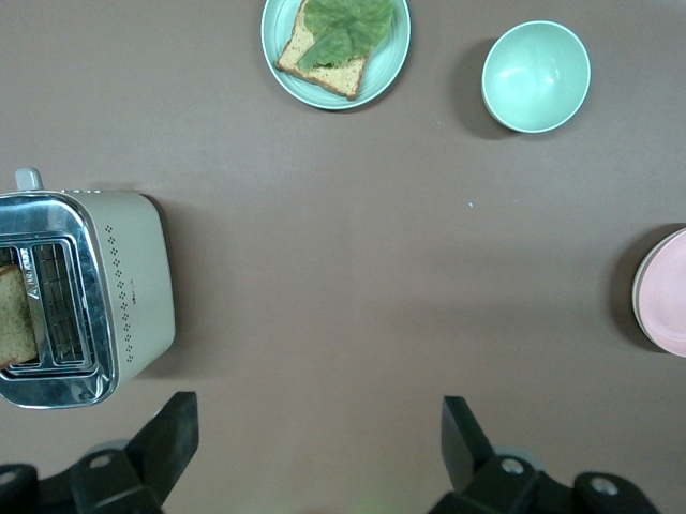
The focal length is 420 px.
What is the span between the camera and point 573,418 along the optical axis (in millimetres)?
644

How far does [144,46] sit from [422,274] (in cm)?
51.4

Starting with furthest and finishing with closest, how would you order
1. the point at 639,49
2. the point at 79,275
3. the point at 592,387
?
1. the point at 592,387
2. the point at 639,49
3. the point at 79,275

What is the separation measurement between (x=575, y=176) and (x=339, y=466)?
0.57 metres

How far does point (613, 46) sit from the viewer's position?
0.56 metres

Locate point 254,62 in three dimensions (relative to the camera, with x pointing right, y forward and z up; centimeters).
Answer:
(-12.9, 57.9, 27.9)

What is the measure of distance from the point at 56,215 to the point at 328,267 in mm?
341

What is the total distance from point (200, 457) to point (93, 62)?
623mm

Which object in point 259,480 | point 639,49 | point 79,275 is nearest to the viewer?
point 79,275

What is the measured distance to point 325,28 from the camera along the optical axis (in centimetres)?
54.0

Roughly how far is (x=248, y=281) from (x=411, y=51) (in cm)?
40.2

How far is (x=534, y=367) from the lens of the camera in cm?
63.4

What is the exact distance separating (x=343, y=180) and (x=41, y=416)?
0.62 m

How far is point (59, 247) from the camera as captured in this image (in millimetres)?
454

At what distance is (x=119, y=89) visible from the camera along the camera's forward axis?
23.21 inches

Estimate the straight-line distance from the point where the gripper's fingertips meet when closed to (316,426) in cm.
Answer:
53.6

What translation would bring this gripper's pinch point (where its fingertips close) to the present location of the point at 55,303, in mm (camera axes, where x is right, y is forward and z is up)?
(-320, 304, 15)

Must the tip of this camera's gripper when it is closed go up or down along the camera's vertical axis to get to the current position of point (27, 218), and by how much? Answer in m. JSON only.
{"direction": "up", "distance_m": 0.108}

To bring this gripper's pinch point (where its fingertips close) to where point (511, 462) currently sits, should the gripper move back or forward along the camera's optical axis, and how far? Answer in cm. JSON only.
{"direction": "back", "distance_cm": 5.6}

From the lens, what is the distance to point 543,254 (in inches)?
23.93

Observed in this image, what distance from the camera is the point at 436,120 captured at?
58.4 centimetres

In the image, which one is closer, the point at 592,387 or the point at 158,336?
the point at 158,336

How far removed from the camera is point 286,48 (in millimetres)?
550

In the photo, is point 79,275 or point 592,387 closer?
point 79,275

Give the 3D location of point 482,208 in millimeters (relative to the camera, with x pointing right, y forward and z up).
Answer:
(198, 601, 77)

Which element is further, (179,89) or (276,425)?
(276,425)

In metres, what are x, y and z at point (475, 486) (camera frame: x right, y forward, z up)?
(0.031, 0.100, -0.055)
